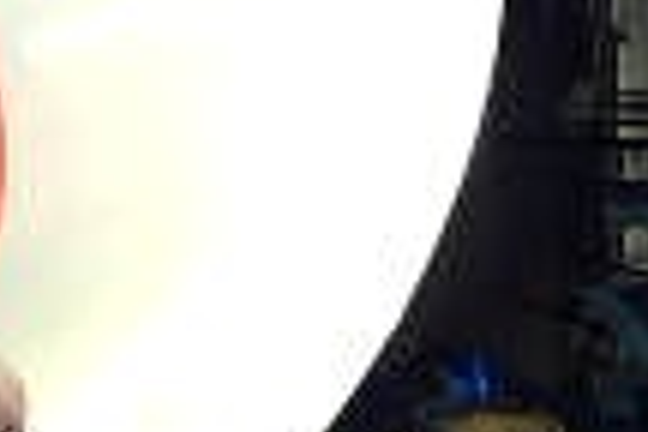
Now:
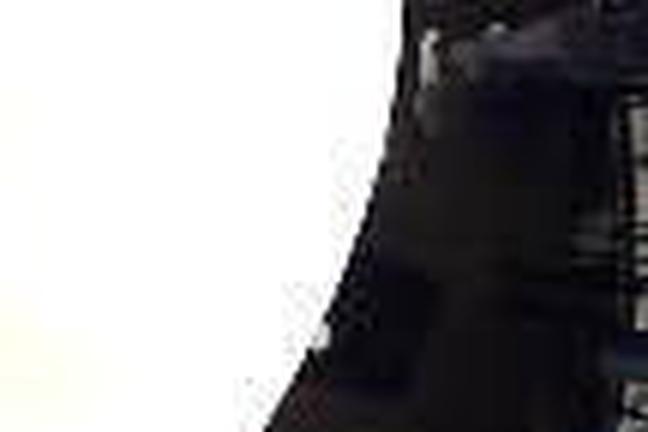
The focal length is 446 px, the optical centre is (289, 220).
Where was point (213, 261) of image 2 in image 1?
[408, 44]
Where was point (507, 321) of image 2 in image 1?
[510, 186]
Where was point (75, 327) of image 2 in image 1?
[307, 108]
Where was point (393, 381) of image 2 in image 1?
hidden
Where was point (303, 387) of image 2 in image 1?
hidden
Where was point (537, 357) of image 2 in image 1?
[538, 220]
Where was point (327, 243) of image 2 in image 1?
[481, 35]
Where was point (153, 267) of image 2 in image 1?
[365, 48]
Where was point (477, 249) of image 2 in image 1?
hidden
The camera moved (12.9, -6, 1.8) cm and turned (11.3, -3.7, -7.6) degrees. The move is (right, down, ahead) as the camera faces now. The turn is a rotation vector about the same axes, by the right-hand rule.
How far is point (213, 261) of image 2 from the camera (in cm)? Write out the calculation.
Match in image 1: (408, 44)
Lens distortion: too large to triangulate
Depth: about 22.4 cm
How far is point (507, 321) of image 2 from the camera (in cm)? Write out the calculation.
Match in image 1: (510, 186)
Lens distortion: too large to triangulate
Depth: about 136.4 cm
